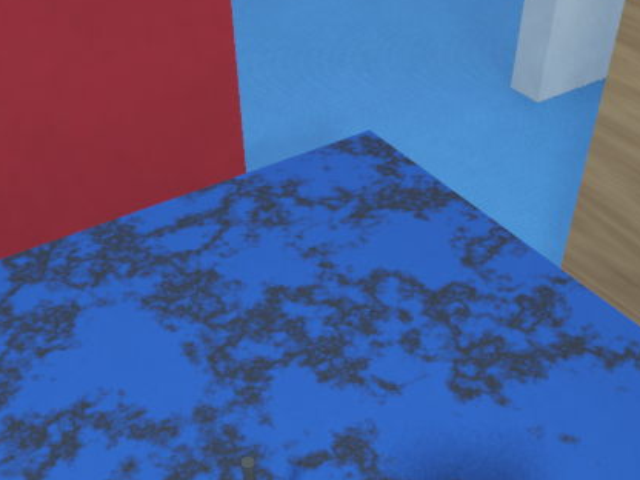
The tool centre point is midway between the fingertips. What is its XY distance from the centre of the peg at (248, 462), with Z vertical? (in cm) about 10.1 cm
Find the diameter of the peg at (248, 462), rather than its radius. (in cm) about 0.4 cm
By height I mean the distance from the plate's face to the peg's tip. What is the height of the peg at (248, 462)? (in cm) about 4.9 cm
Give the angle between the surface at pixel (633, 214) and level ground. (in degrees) about 90 deg
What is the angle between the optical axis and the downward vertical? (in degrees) about 53 deg
